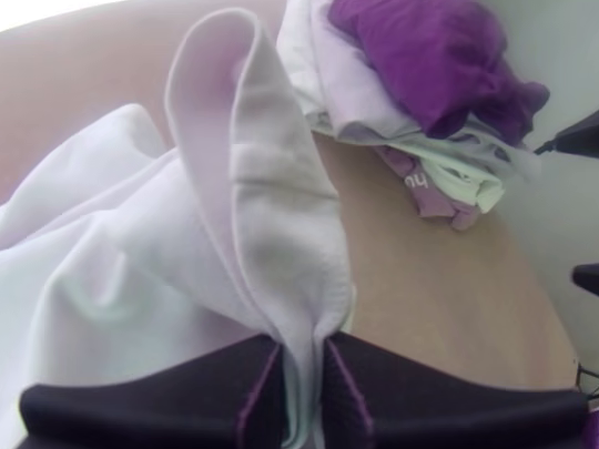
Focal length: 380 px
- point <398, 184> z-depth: 0.390 meters
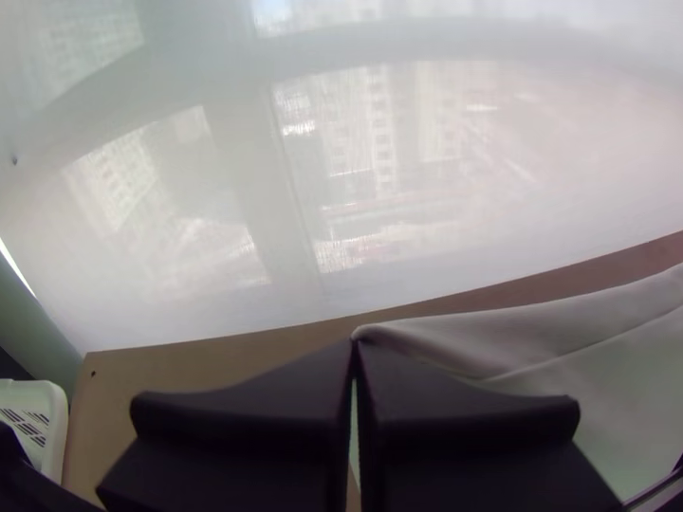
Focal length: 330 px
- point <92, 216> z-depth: 0.382 meters
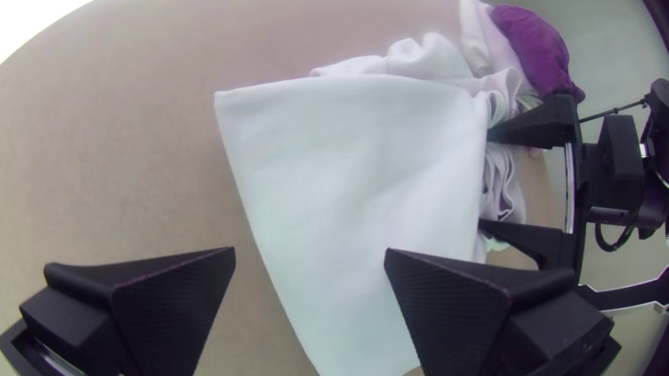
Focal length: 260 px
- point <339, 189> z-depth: 0.114 meters
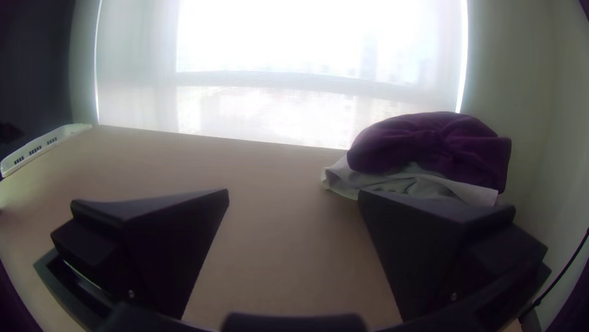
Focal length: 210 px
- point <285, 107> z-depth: 0.767 meters
